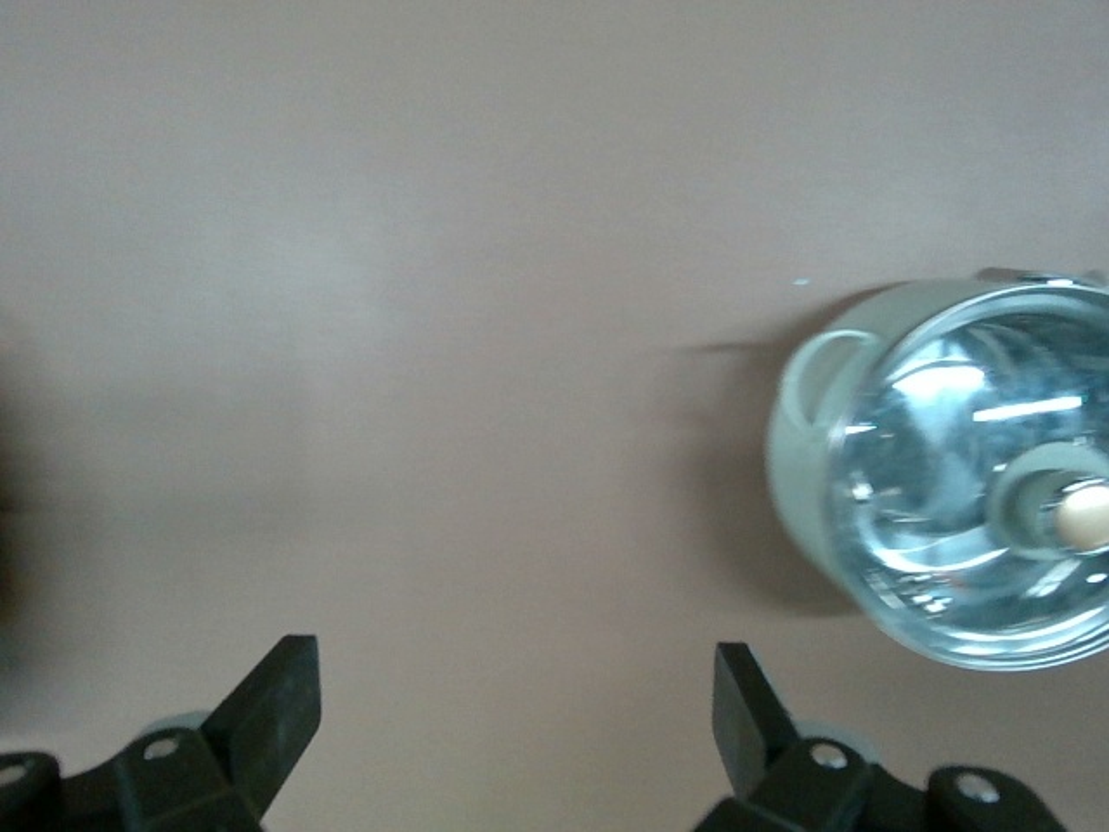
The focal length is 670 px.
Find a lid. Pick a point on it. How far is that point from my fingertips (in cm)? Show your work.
Where the fingertips would meet: pixel (517, 677), depth: about 16.4 cm
Lid: pixel (967, 486), depth: about 48.0 cm
Forward = object depth - fingertip depth = 48.0 - 16.4 = 31.6 cm
Right of the fingertips: about 30.4 cm
Down from the fingertips: about -1.7 cm
Distance = sqrt(forward^2 + right^2 + down^2) = sqrt(31.6^2 + 30.4^2 + (-1.7)^2) = 43.9 cm
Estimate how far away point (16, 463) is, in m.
0.567
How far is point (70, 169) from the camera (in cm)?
52.3
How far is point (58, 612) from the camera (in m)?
0.589
